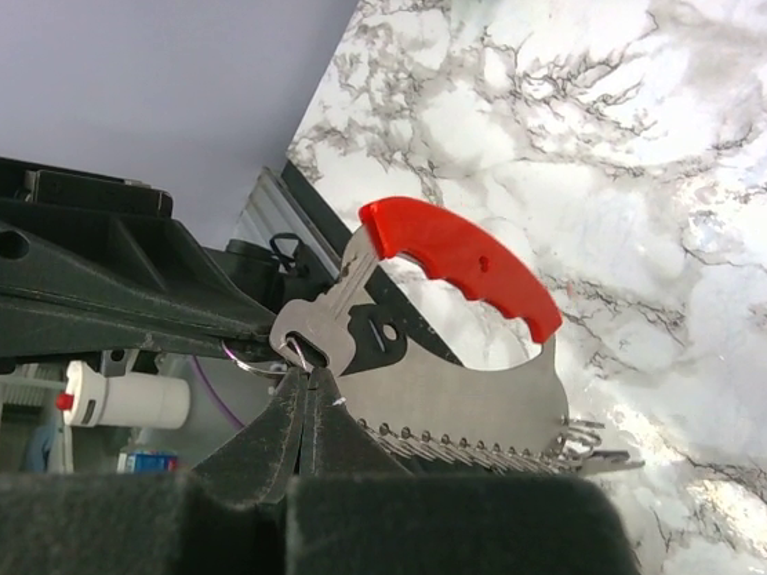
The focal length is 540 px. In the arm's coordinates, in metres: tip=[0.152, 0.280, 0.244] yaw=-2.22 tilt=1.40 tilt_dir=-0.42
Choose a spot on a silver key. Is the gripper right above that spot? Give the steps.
Silver key: at (319, 320)
Spot straight below the gripper: (679, 451)
Error right in the picture ~ -0.010 m
Error up in the picture ~ 0.023 m
Picture right, in the arm's axes = (cos(yaw), sin(yaw)) = (cos(-2.22), sin(-2.22)) = (-0.605, -0.797)
Picture up, in the arm's axes = (-sin(yaw), cos(yaw)) = (0.797, -0.605)
Move = error right * picture right + error up * picture up = -0.010 * (-0.605, -0.797) + 0.023 * (0.797, -0.605) = (0.024, -0.006) m
Goal = tip + move = (0.152, 0.280) + (0.024, -0.006) = (0.176, 0.274) m
Length of the move = sqrt(0.024**2 + (-0.006)**2) = 0.025 m
Lined up (within 0.02 m)? 0.025 >= 0.02, so no
